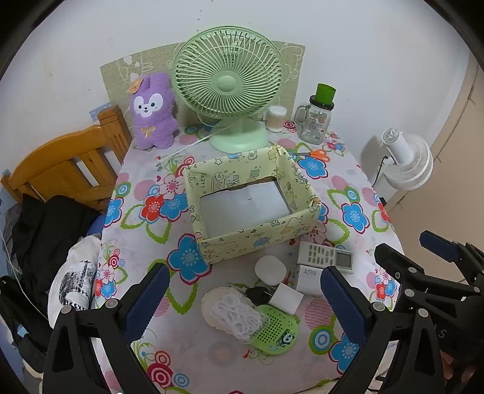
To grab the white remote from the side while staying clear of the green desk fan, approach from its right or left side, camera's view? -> right
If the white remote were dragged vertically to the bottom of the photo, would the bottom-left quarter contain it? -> no
